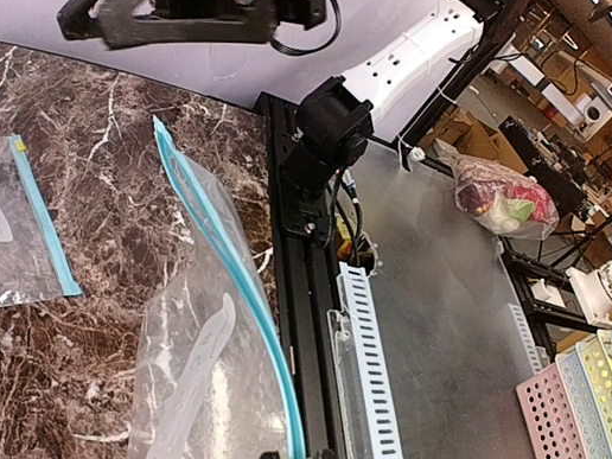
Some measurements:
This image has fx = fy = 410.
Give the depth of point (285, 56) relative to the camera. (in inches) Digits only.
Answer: 24.9
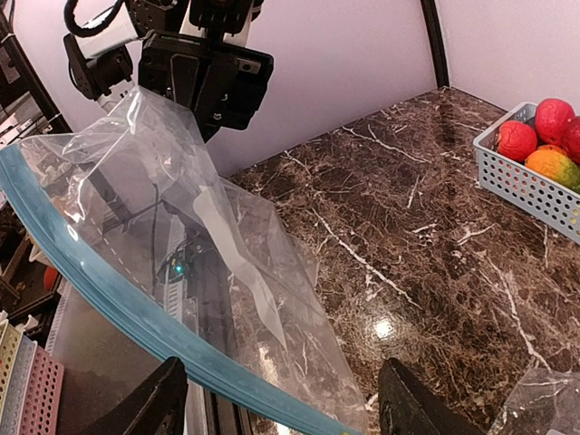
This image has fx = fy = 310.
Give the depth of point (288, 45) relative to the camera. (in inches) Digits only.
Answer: 26.0
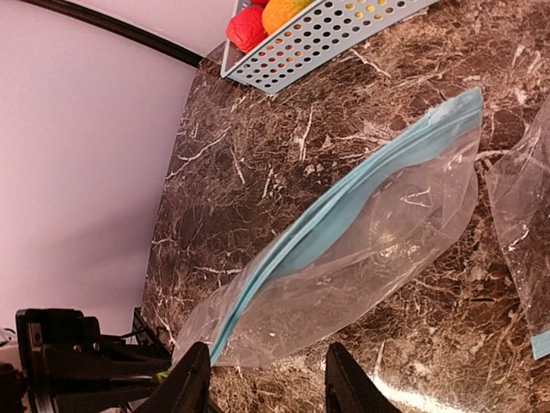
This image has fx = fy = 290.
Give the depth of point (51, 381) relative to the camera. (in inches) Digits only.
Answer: 4.9
